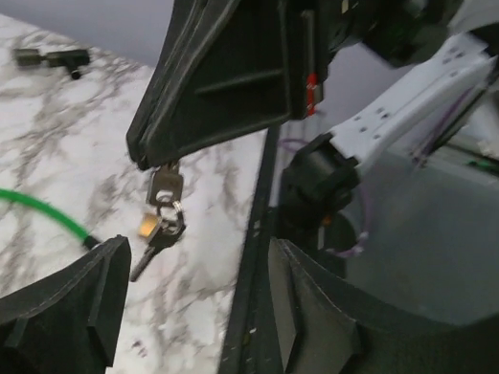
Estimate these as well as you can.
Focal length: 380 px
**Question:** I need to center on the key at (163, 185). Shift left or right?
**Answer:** Left.

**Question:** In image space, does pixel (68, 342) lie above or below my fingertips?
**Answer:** Below.

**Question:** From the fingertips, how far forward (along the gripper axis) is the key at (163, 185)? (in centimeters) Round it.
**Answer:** 3 cm.

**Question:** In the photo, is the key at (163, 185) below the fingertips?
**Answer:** No.

